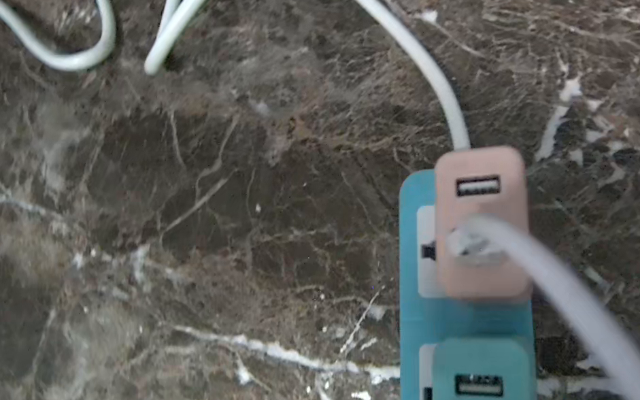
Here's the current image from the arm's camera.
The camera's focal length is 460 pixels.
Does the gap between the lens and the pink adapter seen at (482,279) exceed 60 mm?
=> Yes.
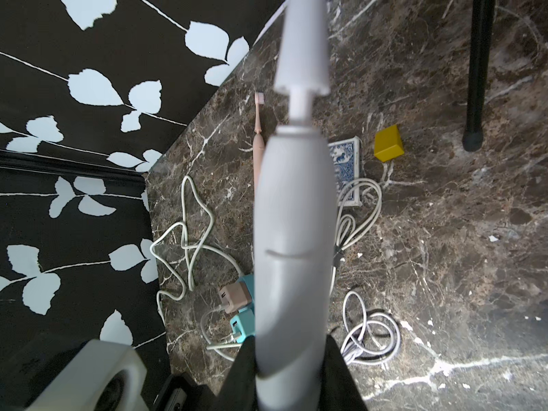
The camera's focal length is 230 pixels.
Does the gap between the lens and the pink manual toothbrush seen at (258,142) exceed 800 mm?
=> No.
